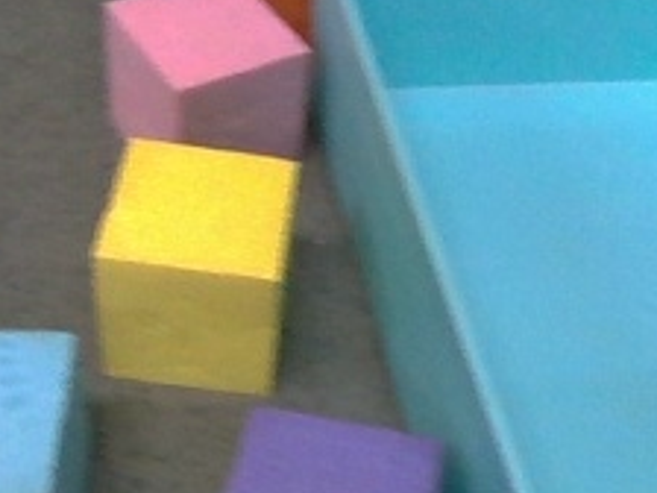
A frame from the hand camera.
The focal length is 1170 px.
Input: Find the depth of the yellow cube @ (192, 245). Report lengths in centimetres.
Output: around 37.2 centimetres
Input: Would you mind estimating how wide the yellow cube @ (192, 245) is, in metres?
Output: around 0.060 metres
